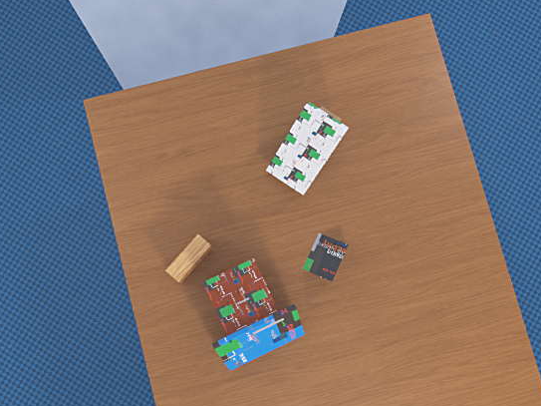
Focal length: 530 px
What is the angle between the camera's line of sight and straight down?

9 deg

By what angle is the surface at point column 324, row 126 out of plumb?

55 deg

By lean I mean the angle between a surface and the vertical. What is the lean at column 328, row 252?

65 deg

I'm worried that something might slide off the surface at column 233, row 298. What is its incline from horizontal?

0 deg

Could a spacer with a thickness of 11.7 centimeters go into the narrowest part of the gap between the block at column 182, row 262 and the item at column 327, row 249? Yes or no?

Yes

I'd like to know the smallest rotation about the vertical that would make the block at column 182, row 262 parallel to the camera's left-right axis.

49 deg

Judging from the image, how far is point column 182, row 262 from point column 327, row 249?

26.9 centimeters

